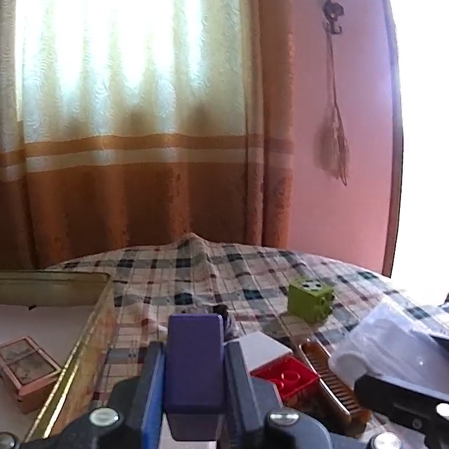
To fit around the purple block @ [196, 376], the fingers should spread 1.8 centimetres.
In this photo, of the green cube and the purple block @ [196, 376], the one closer to the camera is the purple block.
